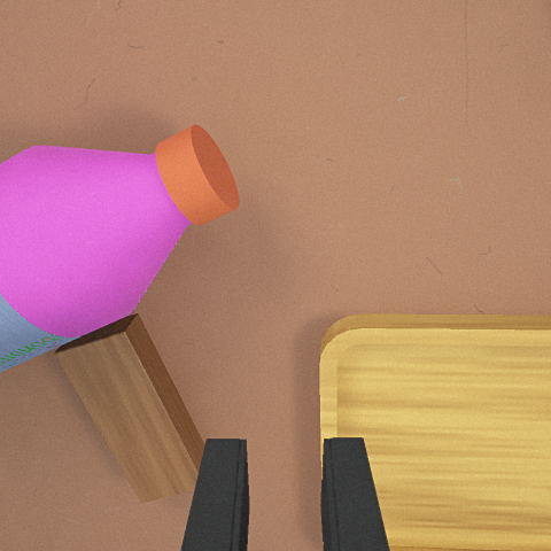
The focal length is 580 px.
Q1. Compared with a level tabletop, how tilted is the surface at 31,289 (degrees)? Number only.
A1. 10

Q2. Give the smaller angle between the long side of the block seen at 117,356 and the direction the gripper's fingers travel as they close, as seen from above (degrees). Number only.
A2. 70

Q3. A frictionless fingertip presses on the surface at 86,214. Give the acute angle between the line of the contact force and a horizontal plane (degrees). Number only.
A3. 56

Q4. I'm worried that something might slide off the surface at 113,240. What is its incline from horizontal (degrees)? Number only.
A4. 31

